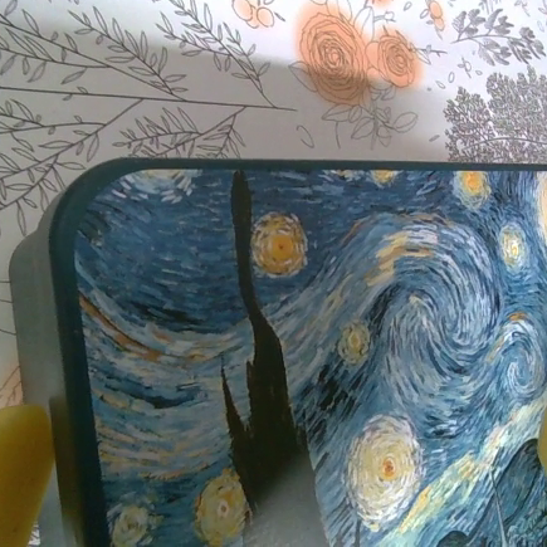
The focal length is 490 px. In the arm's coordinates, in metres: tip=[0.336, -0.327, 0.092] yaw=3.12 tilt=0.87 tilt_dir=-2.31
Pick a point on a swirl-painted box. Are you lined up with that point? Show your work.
Swirl-painted box: pixel (278, 352)
Going straight down, the gripper lands at: (296, 425)
Error right in the picture ≈ -0.006 m
Error up in the picture ≈ 0.014 m
Picture right, in the arm's axes = (cos(yaw), sin(yaw)) = (cos(3.12), sin(3.12)) = (-1.000, 0.022)
Picture up, in the arm's axes = (-sin(yaw), cos(yaw)) = (-0.022, -1.000)
Move = error right * picture right + error up * picture up = -0.006 * (-1.000, 0.022) + 0.014 * (-0.022, -1.000) = (0.006, -0.014) m
New position = tip + move = (0.336, -0.327) + (0.006, -0.014) = (0.342, -0.341) m
Distance to move = sqrt(0.006^2 + (-0.014)^2) = 0.015 m
Lined up (within 0.02 m)? 0.015 < 0.02, so yes
